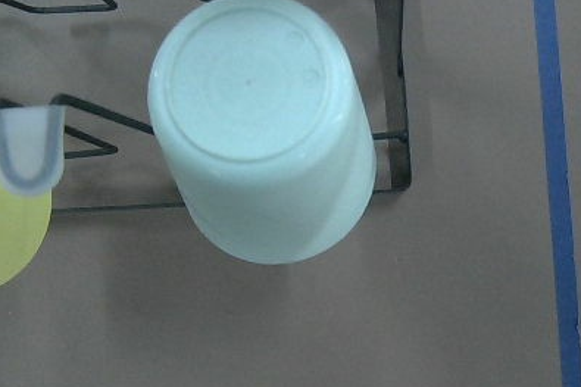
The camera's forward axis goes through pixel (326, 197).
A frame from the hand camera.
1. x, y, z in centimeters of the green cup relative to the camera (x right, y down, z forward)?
(-1.5, -1.5, 18.5)
